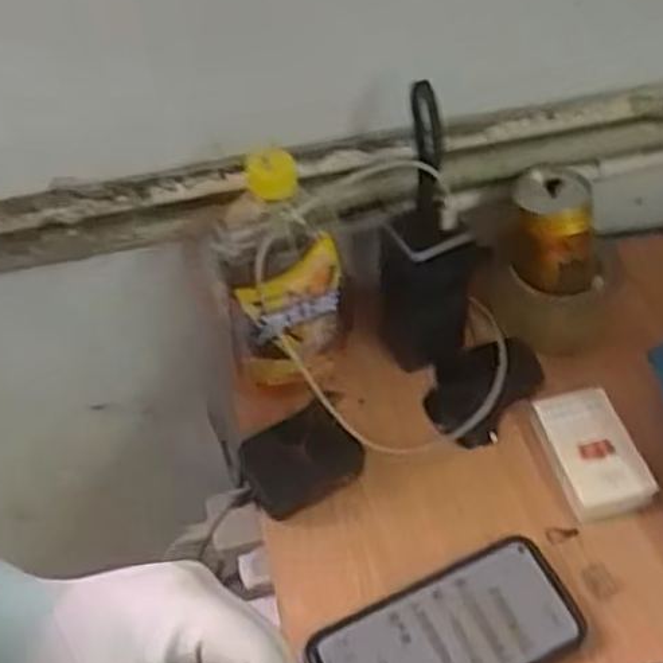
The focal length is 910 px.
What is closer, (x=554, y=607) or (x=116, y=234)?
(x=554, y=607)

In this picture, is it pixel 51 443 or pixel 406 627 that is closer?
pixel 406 627

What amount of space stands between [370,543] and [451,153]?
0.289 metres

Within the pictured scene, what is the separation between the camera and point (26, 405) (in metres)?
0.805

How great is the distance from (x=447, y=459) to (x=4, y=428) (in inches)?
15.66

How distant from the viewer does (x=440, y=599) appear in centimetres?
58.1

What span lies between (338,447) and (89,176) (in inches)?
9.91

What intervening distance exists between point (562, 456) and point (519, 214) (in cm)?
18.0

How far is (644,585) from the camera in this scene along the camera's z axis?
1.933ft

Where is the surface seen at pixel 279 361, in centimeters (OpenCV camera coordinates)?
(-3.6, 2.1, 65.9)

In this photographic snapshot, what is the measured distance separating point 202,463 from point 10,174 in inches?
14.82

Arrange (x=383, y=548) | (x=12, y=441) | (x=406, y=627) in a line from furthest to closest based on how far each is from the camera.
(x=12, y=441)
(x=383, y=548)
(x=406, y=627)

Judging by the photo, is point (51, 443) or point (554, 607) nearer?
point (554, 607)

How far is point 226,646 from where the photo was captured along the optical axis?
13.78 inches

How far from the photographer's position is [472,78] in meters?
0.595

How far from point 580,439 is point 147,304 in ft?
1.191

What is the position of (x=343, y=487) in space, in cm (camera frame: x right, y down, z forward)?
(1.0, 10.8, 64.0)

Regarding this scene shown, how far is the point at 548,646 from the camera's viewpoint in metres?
0.560

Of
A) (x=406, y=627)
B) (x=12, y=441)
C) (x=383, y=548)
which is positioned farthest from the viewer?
(x=12, y=441)

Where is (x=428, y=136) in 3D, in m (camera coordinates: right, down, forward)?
(0.071, -0.141, 0.644)

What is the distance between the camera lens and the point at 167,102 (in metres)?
0.586

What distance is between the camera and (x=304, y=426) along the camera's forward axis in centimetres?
64.3

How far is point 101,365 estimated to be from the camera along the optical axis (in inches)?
31.56
